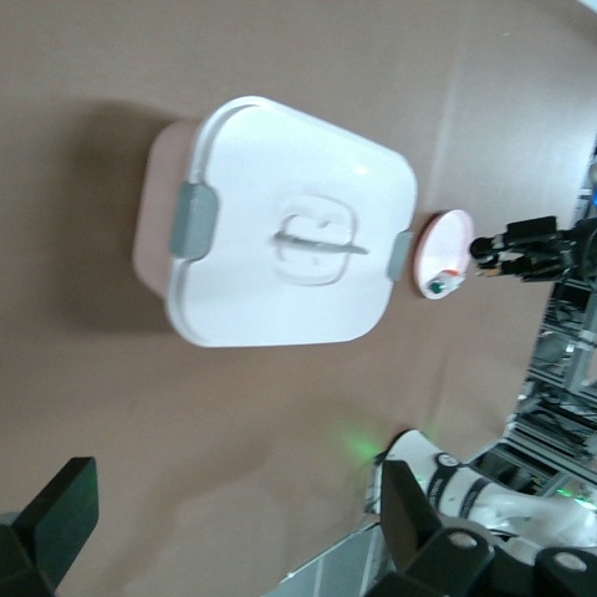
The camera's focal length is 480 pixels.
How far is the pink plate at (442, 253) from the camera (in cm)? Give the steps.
Real size ≈ 18.0 cm
Edges: (436, 298), (447, 212)
Size in pixels = √((447 - 436)² + (298 - 212)²) = 87 px
Depth = focal length · real size / size in pixels = 480 · 18.0 / 87 = 99.3 cm
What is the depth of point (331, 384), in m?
0.883
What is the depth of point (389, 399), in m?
1.033
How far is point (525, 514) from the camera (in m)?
0.903
